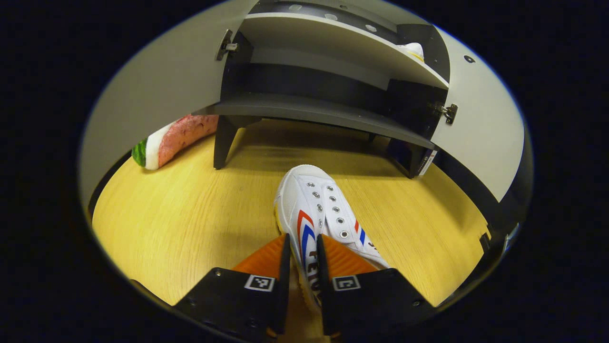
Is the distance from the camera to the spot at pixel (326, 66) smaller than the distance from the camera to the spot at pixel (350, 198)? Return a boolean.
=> False
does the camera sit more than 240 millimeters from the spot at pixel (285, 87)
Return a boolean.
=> True
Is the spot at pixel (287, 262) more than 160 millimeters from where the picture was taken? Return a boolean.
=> False
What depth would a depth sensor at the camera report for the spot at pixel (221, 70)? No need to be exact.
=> Around 132 millimeters.
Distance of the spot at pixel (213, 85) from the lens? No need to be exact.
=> Around 134 millimeters.
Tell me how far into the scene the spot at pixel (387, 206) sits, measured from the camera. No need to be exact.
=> Around 239 millimeters.
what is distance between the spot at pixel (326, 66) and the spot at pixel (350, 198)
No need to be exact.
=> Around 440 millimeters.
